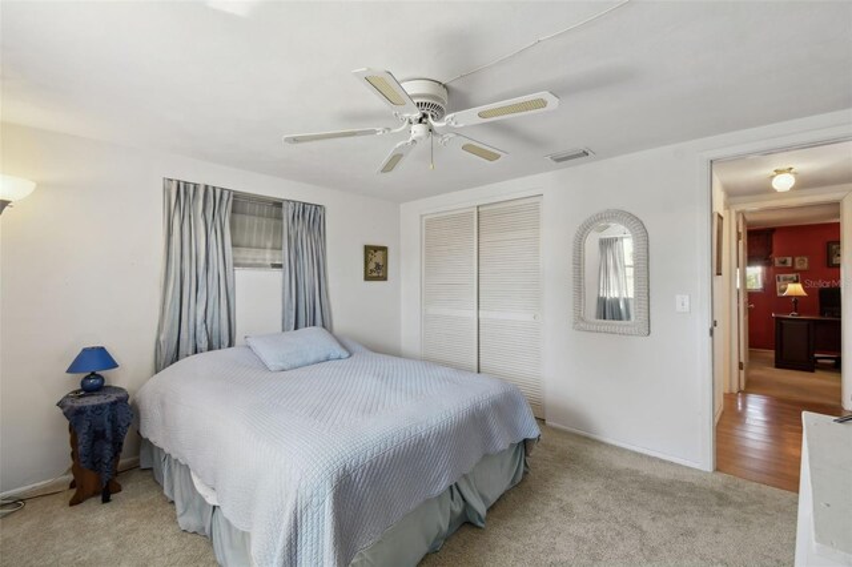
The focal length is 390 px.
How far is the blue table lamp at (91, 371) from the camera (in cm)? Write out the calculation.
Edge pixels: (108, 350), (79, 390)
True size: about 29.8 cm
Size in pixels = sqrt((108 - 79)^2 + (390 - 350)^2) = 49 px
Distance = focal length * true size / size in pixels = 390 * 29.8 / 49 = 237.2 cm
